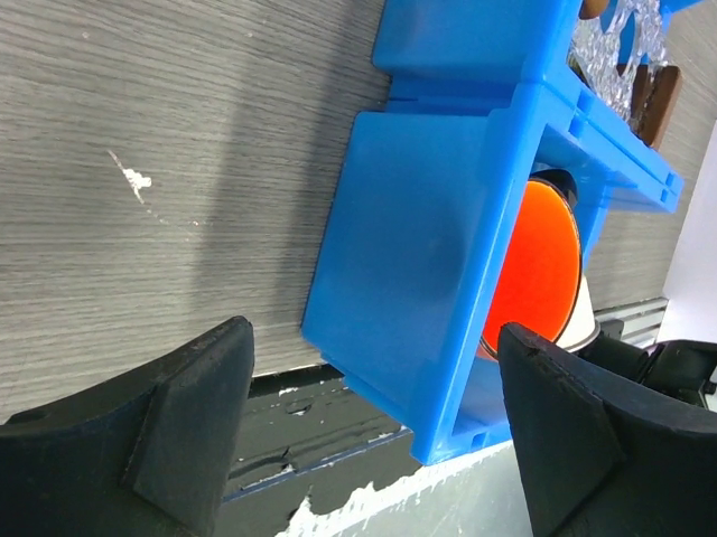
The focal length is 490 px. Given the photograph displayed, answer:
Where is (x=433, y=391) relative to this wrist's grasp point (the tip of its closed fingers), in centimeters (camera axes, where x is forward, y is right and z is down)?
(4.3, 2.5, 3.0)

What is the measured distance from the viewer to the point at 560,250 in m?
0.241

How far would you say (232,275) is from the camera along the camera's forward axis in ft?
0.785

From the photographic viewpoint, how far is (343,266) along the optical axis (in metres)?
0.249

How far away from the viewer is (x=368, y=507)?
0.365 metres

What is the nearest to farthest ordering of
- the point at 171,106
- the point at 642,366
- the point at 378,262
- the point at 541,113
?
the point at 541,113
the point at 171,106
the point at 378,262
the point at 642,366

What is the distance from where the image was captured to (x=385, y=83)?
0.266 m

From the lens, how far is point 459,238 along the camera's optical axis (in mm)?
192

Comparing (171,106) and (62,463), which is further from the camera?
(171,106)

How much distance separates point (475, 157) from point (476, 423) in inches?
4.54

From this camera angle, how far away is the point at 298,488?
0.307 meters

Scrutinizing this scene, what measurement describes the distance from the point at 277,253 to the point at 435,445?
0.123 metres

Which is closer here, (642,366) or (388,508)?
(388,508)

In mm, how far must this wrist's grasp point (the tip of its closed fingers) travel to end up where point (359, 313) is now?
86

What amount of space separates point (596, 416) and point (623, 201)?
0.841 ft

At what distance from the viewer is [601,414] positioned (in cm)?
7.8

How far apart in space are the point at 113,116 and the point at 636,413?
0.638ft

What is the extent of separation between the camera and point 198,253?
0.225m

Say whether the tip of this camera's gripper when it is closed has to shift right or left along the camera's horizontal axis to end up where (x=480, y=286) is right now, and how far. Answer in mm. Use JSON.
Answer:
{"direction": "right", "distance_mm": 41}

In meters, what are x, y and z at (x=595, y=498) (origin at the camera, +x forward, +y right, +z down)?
(0.080, 0.041, 0.039)

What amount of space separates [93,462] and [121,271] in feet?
0.495

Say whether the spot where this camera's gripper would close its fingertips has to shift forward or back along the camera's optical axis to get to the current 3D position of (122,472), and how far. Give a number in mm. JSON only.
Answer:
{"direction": "back", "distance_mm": 73}

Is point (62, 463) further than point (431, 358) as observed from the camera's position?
No

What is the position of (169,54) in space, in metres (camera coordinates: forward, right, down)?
(0.193, -0.074, -0.084)

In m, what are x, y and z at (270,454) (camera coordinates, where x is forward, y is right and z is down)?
(0.288, -0.052, 0.111)

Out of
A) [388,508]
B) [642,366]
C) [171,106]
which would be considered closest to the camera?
[171,106]

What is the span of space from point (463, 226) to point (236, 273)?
11.4cm
